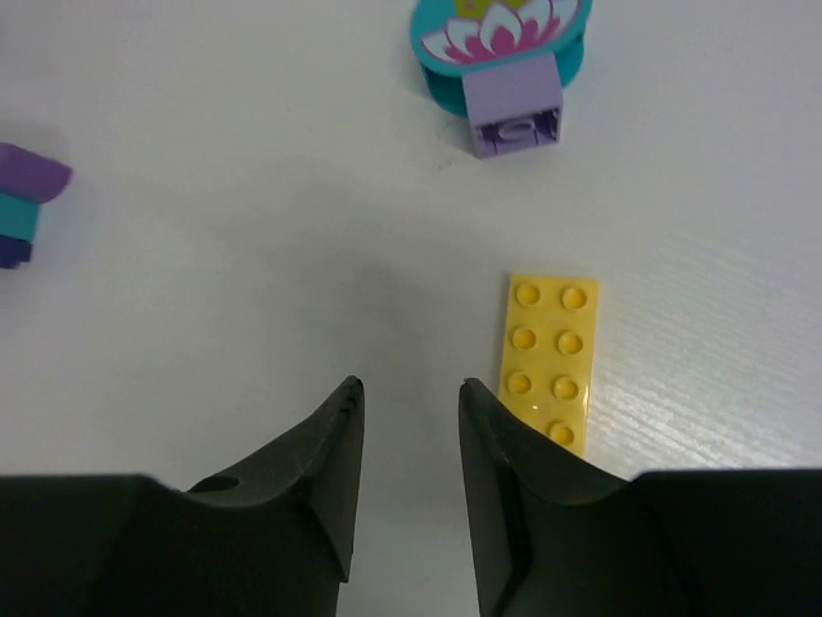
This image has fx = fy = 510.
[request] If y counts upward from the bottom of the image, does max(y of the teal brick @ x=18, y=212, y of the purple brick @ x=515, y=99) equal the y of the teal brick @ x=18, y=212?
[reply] No
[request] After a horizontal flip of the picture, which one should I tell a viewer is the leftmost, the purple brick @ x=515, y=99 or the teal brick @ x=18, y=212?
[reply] The purple brick
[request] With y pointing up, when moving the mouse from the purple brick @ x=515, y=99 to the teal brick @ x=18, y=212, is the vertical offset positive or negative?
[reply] Negative
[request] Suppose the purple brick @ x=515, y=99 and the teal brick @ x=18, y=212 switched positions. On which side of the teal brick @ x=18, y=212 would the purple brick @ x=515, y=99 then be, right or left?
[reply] Left
